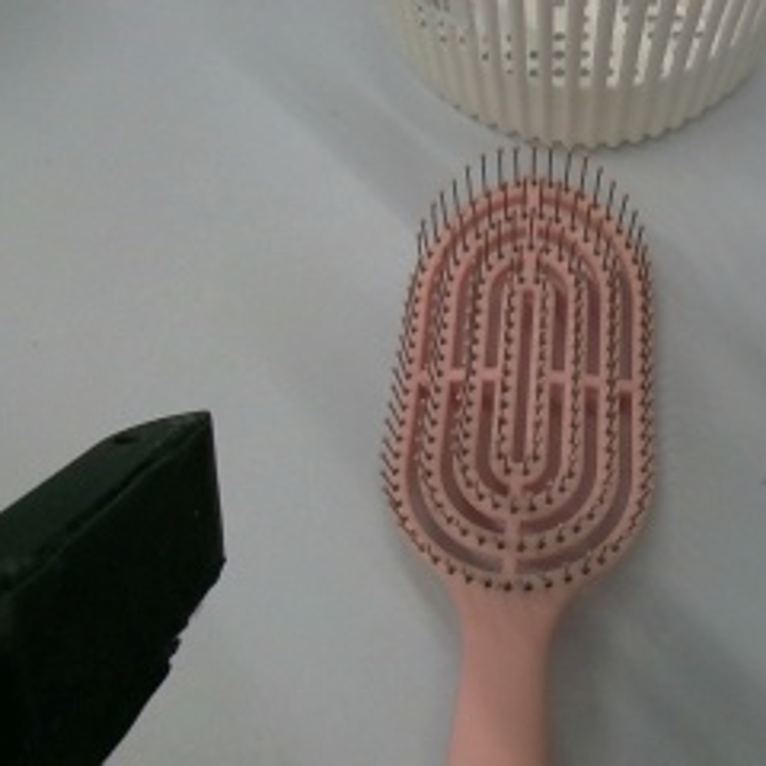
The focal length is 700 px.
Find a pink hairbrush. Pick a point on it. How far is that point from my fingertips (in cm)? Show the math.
Where the fingertips would meet: at (542, 423), depth ≈ 11.2 cm
Pink hairbrush: at (518, 445), depth ≈ 18.5 cm
Ahead = object depth - fingertip depth = 18.5 - 11.2 = 7.3 cm
Right of the fingertips ≈ 0.0 cm
Down from the fingertips ≈ 1.0 cm
Total distance = √(ahead² + right² + down²) = √(7.3² + 0.0² + 1.0²) = 7.4 cm
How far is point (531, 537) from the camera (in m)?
0.17
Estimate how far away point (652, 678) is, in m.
0.17
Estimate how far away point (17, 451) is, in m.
0.21
